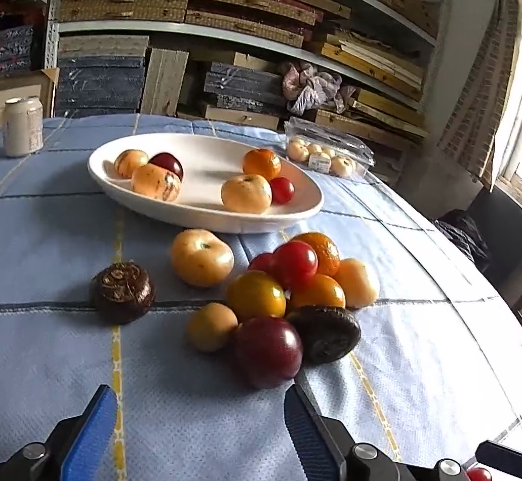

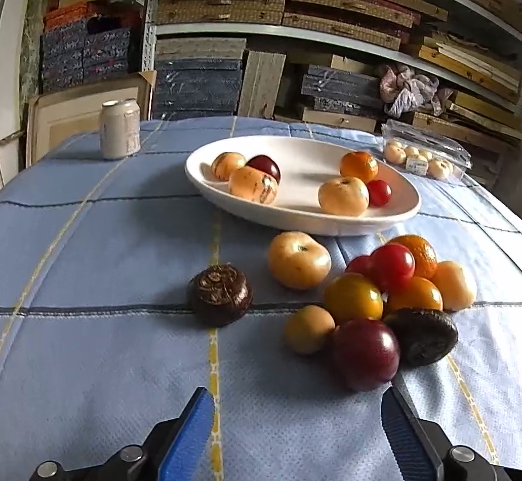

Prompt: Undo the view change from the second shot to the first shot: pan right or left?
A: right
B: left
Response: B

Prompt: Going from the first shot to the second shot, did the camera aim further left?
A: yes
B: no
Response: A

